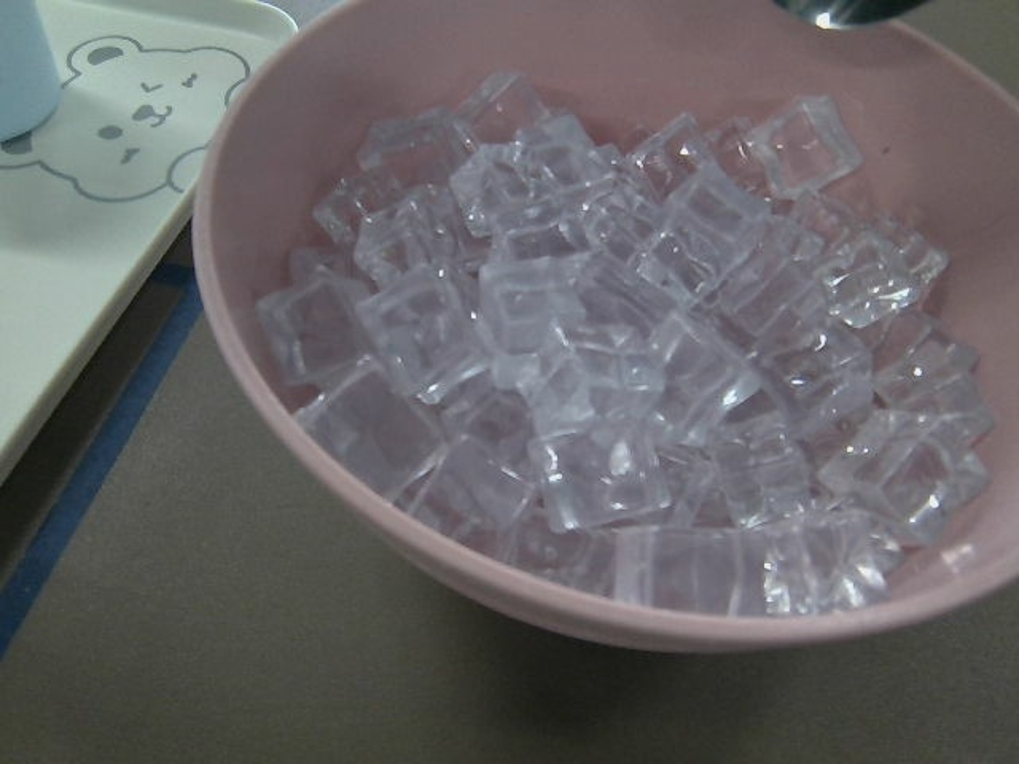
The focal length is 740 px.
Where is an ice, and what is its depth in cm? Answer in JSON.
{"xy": [384, 436], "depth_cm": 15.1}
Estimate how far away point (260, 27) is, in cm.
34.0
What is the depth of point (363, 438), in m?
0.148
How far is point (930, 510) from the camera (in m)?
0.159
